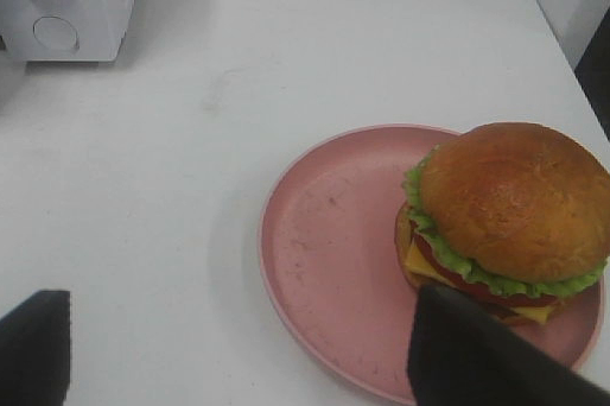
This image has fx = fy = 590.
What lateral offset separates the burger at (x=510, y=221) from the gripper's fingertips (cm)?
Right: 13.8 centimetres
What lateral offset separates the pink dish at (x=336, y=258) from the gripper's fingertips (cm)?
Right: 7.0 centimetres
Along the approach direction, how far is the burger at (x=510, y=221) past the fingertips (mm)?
167 millimetres
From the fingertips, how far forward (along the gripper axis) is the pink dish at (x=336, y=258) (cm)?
25.1 centimetres
